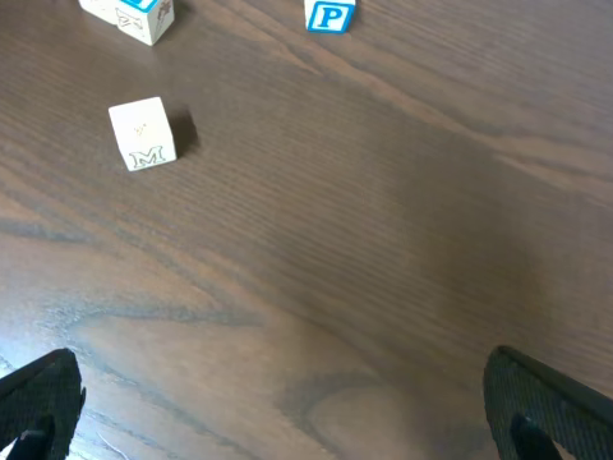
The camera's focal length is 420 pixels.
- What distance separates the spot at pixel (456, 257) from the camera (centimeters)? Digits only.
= 28.3
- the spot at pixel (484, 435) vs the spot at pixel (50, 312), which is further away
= spot at pixel (484, 435)
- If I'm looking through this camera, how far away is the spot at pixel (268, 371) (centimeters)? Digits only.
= 23.6
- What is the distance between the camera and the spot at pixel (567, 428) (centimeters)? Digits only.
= 6.9
